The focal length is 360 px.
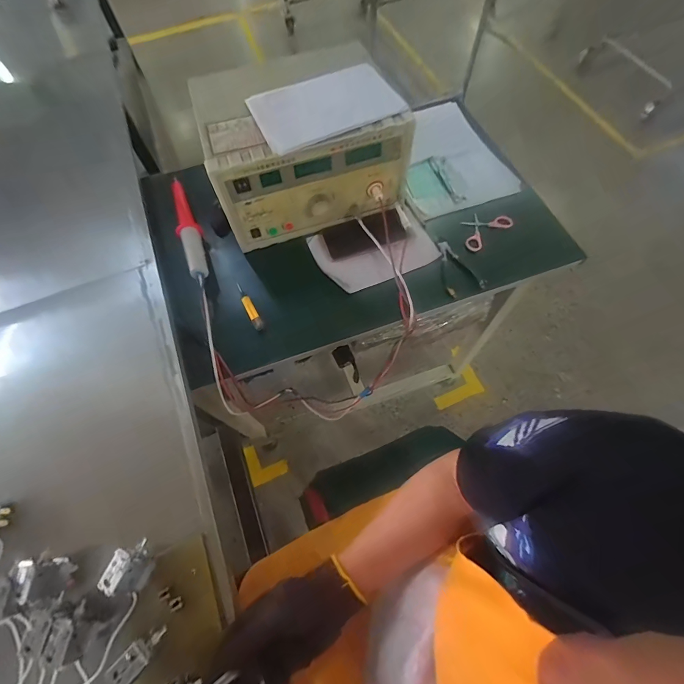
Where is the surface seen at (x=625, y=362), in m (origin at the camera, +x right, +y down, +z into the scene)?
(1.198, 0.086, 1.506)

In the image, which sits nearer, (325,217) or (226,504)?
(325,217)

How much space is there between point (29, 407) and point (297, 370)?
2.856ft

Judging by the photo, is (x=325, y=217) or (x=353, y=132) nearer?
(x=353, y=132)

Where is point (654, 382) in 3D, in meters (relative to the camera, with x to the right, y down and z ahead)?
(1.301, 0.167, 1.485)

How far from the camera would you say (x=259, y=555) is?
3.202 feet

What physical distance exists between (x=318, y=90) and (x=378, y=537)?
66.1 cm

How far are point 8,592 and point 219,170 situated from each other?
22.25 inches

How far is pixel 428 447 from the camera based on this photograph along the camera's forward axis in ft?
4.14

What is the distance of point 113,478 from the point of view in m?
0.59

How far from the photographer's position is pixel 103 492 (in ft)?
1.88

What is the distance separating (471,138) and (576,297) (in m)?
1.09

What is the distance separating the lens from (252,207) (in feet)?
1.95

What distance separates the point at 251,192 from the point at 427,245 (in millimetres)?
325

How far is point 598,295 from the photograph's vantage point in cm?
145.5

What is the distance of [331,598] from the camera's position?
39.2 cm

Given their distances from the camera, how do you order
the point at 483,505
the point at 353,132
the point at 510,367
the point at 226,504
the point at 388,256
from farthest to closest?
1. the point at 510,367
2. the point at 226,504
3. the point at 388,256
4. the point at 353,132
5. the point at 483,505

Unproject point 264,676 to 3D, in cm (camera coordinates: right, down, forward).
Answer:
(-7.6, 32.7, 34.9)

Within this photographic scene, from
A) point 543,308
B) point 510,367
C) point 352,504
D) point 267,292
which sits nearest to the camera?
point 267,292

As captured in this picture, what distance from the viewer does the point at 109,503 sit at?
0.57m

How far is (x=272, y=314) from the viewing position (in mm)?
819

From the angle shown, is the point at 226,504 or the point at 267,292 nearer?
the point at 267,292

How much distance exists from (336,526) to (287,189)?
54.5cm
